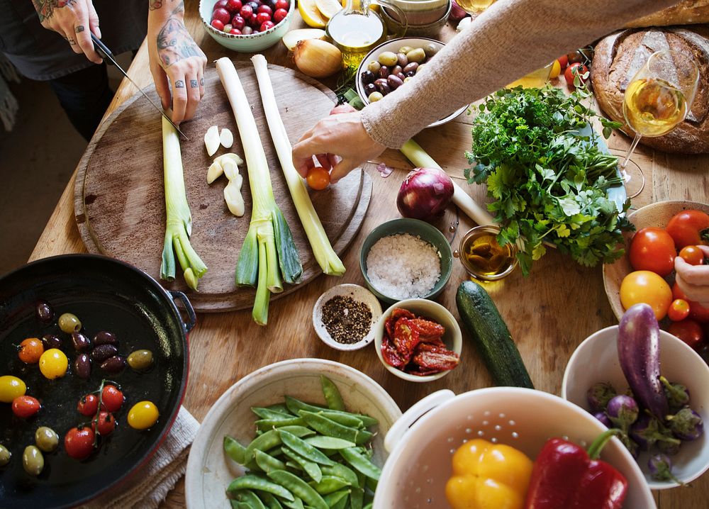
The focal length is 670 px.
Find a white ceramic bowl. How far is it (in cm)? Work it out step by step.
Location: (395, 48)
Endpoints: (372, 49), (461, 112)
Span in the image = √((461 − 372)² + (112 − 49)²) = 109 px
Physical span ≈ 17.4 cm
Distance = focal length × physical span ÷ span in the image = 670 × 17.4 ÷ 109 = 107.0 cm
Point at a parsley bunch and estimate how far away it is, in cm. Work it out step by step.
Location: (547, 174)
Endpoints: (503, 89), (595, 264)
Span in the image = √((595 − 503)² + (264 − 89)²) = 198 px
Physical span ≈ 26.1 cm
Distance = focal length × physical span ÷ span in the image = 670 × 26.1 ÷ 198 = 88.3 cm
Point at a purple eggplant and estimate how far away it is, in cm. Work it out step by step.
Location: (641, 358)
Endpoints: (633, 305), (656, 416)
Span in the image = √((656 − 633)² + (416 − 305)²) = 113 px
Physical span ≈ 11.7 cm
Distance = focal length × physical span ÷ span in the image = 670 × 11.7 ÷ 113 = 69.4 cm
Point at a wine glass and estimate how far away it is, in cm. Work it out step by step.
Location: (659, 99)
Endpoints: (629, 197), (680, 52)
Span in the image = √((680 − 629)² + (197 − 52)²) = 154 px
Physical span ≈ 20.2 cm
Distance = focal length × physical span ÷ span in the image = 670 × 20.2 ÷ 154 = 87.9 cm
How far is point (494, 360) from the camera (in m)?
0.817
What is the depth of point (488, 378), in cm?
84.4
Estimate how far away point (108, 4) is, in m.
1.146
